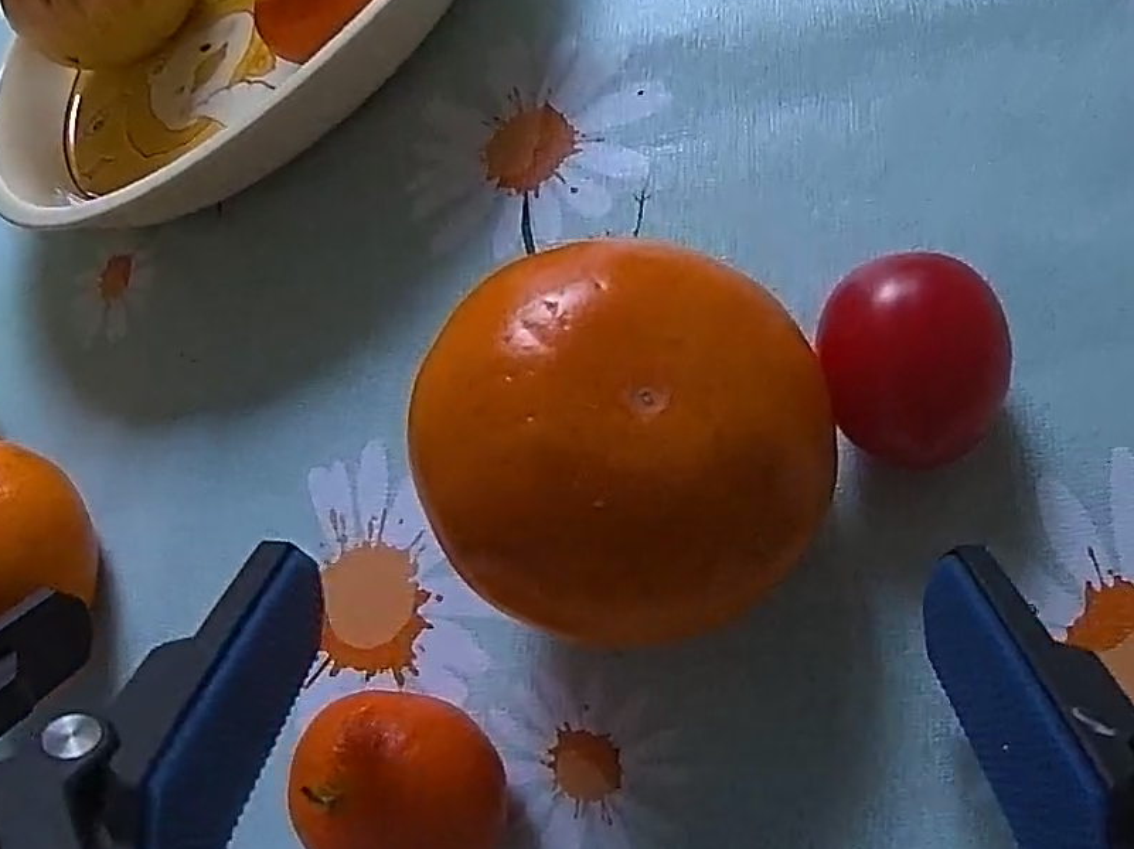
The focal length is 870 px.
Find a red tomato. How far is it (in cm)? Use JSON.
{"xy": [916, 355], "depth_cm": 11.9}
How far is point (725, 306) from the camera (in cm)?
11.3
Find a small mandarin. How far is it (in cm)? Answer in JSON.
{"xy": [399, 794], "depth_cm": 11.1}
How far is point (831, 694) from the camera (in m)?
0.125
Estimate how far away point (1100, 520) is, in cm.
12.3
